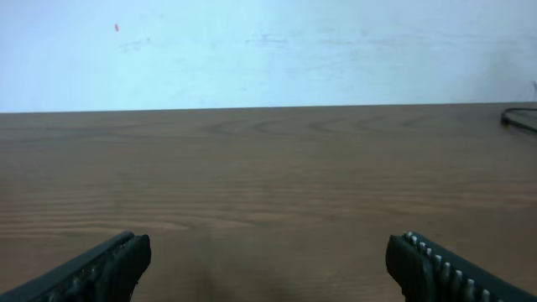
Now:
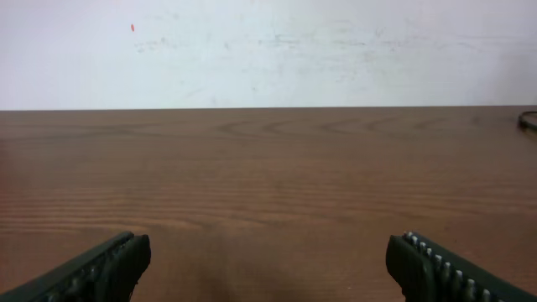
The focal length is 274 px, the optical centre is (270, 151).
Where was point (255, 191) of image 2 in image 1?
[243, 191]
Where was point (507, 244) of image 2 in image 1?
[489, 238]
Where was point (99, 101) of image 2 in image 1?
[84, 102]
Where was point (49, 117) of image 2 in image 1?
[32, 120]
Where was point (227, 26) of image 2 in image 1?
[214, 26]
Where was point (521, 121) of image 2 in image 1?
[504, 118]
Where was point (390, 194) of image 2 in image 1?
[377, 191]
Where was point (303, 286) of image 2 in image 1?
[290, 285]
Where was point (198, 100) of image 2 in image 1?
[186, 100]
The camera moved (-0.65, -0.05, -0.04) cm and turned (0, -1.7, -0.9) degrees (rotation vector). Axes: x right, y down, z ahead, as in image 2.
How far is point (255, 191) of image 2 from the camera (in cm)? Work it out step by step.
In image 1: (243, 191)
Lens distortion: small
With the camera's turn undone = (243, 191) rotated by (0, 1.7, 0.9) degrees = (251, 191)
Disparity in x = 251 - 255 = -4 px, too small to triangulate
Depth by eye ≈ 37.1 cm
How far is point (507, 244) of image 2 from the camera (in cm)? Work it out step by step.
In image 1: (489, 238)
Lens distortion: small
With the camera's turn undone = (489, 238) rotated by (0, 1.7, 0.9) degrees = (501, 244)
Disparity in x = 501 - 507 = -6 px, too small to triangulate
Depth by eye ≈ 30.3 cm
